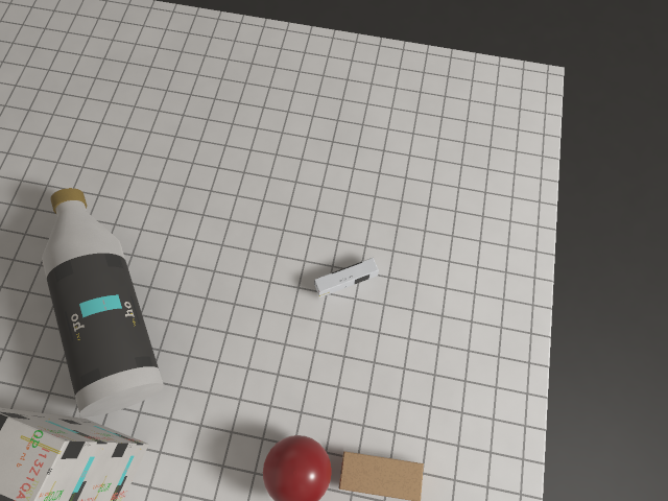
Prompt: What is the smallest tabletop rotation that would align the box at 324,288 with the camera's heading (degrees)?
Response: ~67°

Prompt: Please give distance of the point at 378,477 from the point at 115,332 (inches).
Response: ~10.0 inches

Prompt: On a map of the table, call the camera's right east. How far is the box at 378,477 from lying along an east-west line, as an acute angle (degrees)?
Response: ~8°

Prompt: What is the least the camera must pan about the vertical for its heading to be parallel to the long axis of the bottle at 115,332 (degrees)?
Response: ~25°

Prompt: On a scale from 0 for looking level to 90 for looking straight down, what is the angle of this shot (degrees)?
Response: ~69°

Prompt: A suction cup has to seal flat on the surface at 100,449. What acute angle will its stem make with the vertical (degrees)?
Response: ~90°

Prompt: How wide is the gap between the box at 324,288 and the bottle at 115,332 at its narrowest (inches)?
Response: ~6.3 inches

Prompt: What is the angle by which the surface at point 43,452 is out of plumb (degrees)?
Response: ~90°

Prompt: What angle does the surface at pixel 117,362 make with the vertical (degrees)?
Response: ~67°

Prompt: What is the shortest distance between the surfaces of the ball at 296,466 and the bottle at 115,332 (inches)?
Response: ~4.3 inches

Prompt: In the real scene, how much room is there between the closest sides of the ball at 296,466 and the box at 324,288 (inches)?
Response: ~5.1 inches

